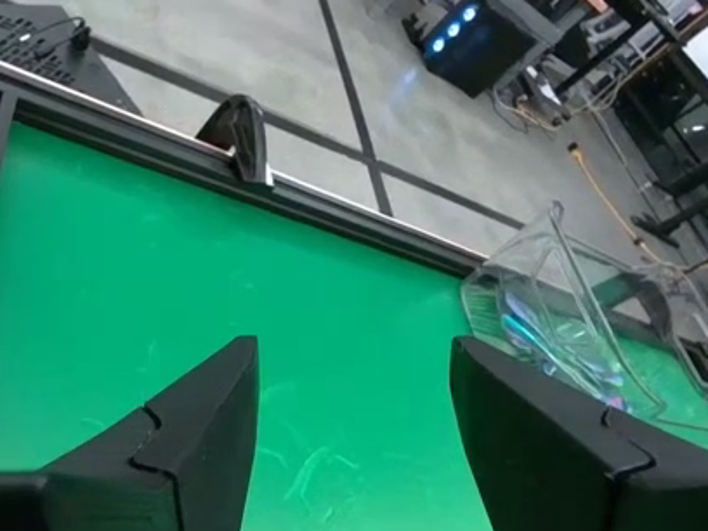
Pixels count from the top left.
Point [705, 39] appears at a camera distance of 515.7 centimetres.
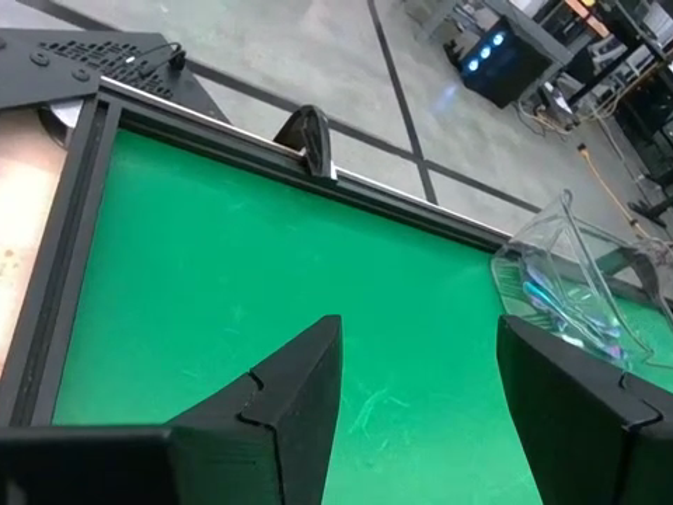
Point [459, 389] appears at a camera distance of 34.7 centimetres.
